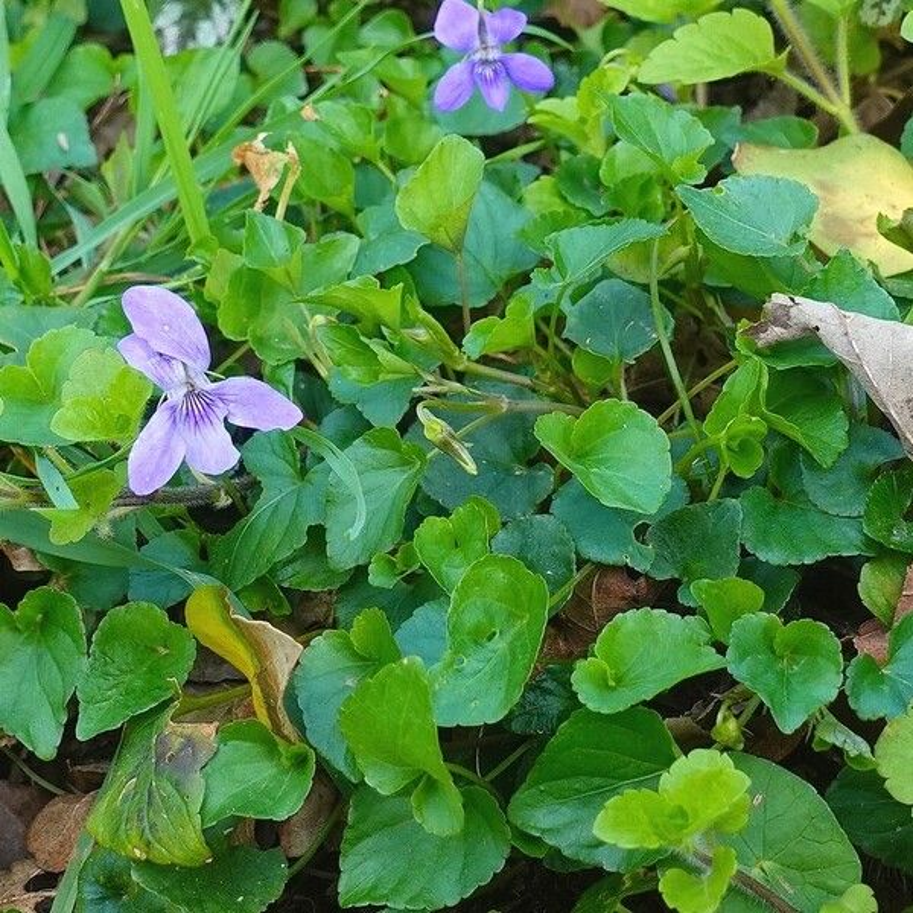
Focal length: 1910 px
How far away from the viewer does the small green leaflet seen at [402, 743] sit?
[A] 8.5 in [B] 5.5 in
A

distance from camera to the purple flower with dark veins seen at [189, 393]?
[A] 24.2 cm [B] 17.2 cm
A

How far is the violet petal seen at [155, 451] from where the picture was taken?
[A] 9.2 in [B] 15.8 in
A

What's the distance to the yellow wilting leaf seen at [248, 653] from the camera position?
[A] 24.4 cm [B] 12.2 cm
A

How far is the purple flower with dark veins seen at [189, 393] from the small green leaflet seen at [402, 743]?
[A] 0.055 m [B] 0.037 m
A

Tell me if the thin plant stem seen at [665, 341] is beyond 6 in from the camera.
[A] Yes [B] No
A

